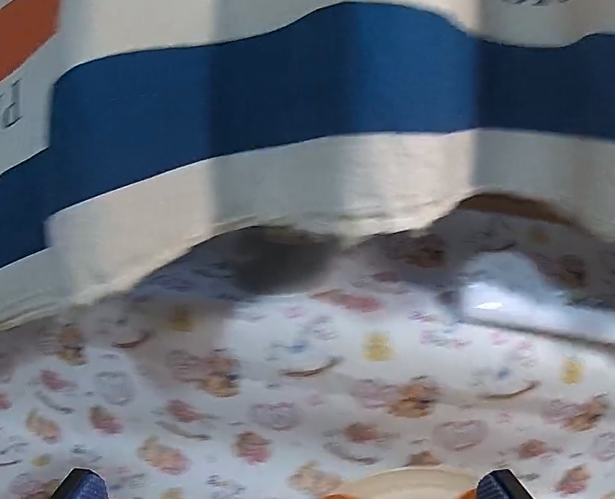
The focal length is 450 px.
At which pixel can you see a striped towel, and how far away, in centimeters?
(292, 94), 21.2 centimeters

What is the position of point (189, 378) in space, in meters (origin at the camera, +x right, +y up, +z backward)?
(-0.084, -0.089, -0.297)

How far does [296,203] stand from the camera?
0.226 meters

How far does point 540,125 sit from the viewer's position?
27.5 cm

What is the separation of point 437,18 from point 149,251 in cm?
18.3

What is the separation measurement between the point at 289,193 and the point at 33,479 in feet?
1.008

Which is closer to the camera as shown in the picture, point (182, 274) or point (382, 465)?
point (382, 465)

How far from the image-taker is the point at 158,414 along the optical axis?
31.4cm

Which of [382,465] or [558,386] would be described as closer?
[558,386]

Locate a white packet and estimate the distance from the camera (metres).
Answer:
(554,306), 0.251 metres

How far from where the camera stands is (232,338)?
0.285m

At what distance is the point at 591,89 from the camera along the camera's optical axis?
21.1 cm

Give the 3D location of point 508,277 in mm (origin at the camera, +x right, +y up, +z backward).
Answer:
(163, -17, -337)

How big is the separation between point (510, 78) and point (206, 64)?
197 millimetres

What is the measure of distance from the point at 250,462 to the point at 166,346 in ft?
0.374

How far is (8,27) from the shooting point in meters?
0.247

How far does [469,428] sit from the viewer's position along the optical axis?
0.276 m

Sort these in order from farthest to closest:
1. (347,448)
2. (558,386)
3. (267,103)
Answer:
(347,448) > (558,386) > (267,103)

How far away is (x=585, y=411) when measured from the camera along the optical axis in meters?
0.253
